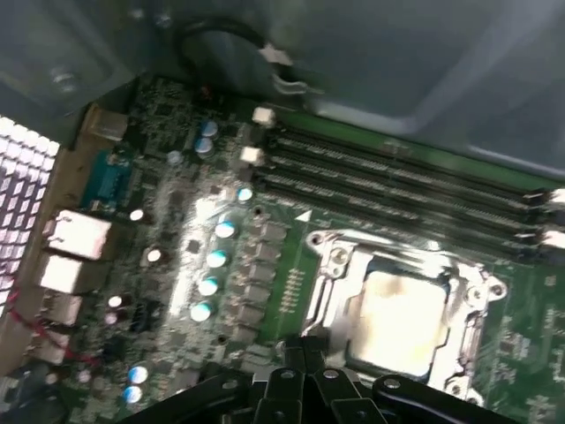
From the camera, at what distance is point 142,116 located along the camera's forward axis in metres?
0.187

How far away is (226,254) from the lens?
17.7 cm

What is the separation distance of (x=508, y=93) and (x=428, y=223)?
72 millimetres

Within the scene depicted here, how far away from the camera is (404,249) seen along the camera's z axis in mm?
176

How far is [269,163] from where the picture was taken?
17.6cm

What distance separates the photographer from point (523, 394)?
17.2 centimetres

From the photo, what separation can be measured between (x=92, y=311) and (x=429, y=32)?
18.8cm

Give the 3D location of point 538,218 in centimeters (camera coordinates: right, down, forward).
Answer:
(12.7, 0.1, 17.1)

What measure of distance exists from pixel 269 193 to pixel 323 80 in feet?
0.197

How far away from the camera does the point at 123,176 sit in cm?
18.3

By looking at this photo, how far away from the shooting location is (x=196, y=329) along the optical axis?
176 mm

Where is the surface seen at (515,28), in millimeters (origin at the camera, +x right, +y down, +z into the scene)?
(66, -53, 98)

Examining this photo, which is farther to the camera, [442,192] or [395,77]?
[442,192]

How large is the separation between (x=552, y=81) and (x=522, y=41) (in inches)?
0.93

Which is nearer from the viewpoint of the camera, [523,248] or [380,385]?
[380,385]

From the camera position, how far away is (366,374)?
16.7 centimetres

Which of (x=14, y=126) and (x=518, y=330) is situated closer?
(x=14, y=126)
